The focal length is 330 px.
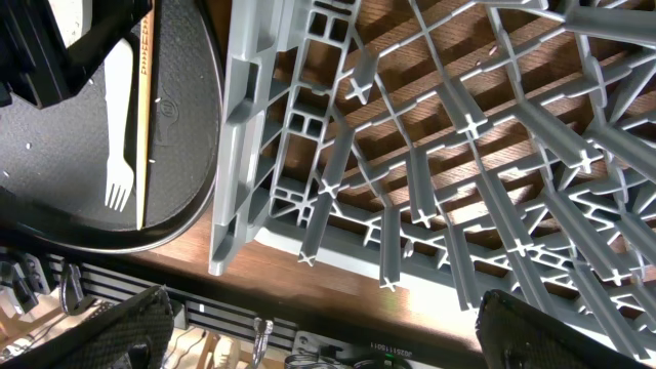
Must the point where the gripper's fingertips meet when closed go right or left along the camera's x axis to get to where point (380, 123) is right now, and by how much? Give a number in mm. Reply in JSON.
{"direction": "right", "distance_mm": 39}

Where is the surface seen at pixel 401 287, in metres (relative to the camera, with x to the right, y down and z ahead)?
(0.075, 0.102, 0.328)

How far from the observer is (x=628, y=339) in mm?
220

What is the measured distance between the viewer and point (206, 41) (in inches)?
9.50

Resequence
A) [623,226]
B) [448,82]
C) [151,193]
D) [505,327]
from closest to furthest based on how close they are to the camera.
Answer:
1. [505,327]
2. [448,82]
3. [623,226]
4. [151,193]

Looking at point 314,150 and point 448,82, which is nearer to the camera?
point 448,82

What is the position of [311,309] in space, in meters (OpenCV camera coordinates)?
(-0.015, 0.139, 0.368)

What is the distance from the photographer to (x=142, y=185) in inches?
12.45

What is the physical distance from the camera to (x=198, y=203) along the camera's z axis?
0.308 m

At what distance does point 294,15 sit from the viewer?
182 mm

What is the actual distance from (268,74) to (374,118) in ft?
0.291

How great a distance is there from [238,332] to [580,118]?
38.4cm

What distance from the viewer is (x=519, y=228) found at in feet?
0.605

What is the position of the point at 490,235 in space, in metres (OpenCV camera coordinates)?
(0.141, 0.044, 0.281)

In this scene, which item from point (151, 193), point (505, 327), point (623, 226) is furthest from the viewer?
point (151, 193)

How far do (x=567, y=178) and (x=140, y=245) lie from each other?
15.05 inches

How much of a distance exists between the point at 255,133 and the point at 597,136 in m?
0.216

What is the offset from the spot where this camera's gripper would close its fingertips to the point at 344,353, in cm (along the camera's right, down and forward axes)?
(2.1, 14.2, 25.1)

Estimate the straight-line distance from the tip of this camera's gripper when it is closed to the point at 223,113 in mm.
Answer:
104

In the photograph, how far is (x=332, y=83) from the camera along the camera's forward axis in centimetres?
23.9

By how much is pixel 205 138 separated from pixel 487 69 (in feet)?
0.716

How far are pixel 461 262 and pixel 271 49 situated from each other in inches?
7.55

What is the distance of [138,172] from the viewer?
1.017 feet

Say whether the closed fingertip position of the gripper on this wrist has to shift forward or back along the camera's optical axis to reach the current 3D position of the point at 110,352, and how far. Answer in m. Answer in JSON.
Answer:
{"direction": "back", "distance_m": 0.026}

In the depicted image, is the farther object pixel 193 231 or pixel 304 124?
pixel 193 231

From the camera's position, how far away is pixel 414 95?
23.6cm

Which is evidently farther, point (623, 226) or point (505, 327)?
point (623, 226)
